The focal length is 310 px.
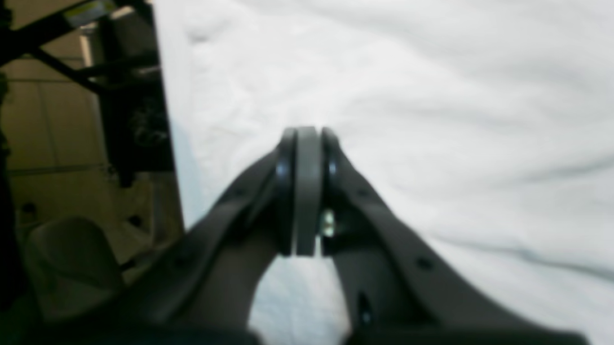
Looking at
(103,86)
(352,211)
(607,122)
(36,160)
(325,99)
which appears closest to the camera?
(352,211)

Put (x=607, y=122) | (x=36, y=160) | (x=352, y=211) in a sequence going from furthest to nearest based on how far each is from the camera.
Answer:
(x=36, y=160) → (x=607, y=122) → (x=352, y=211)

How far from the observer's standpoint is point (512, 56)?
0.141 metres

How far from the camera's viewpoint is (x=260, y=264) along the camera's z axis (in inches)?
3.70

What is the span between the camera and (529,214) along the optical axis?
0.150 meters

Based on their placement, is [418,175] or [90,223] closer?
[418,175]

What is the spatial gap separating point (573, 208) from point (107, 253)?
1050 mm

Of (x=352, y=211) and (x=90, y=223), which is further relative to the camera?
(x=90, y=223)

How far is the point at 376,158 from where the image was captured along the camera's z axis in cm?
18.3

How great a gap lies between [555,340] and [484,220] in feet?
0.435

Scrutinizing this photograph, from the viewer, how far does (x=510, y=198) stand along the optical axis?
6.02 inches

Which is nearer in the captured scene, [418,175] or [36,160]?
[418,175]

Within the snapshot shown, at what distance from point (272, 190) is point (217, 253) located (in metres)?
0.030

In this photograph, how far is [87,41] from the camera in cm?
98.3

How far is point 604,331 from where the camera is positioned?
0.146m

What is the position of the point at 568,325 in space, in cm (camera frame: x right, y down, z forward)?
(12.8, 7.5, 15.2)

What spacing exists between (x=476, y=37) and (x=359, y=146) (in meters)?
0.080

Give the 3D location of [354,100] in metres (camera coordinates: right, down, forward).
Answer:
(0.028, -0.043, 0.182)

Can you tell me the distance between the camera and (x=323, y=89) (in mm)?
190

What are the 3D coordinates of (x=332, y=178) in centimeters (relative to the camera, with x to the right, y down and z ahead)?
(0.8, 0.2, 9.5)

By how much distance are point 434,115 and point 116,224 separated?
68.09 inches

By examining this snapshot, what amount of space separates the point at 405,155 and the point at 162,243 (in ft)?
4.685

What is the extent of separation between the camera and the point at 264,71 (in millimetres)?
209
